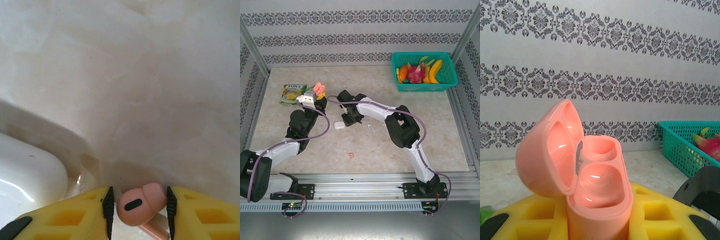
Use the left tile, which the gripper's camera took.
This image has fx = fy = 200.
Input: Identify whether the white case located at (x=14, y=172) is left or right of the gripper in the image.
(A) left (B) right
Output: A
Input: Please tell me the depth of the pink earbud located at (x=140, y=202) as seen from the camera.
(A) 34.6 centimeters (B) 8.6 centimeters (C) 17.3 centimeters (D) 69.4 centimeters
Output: B
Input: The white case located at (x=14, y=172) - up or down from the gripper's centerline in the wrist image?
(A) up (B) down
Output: A
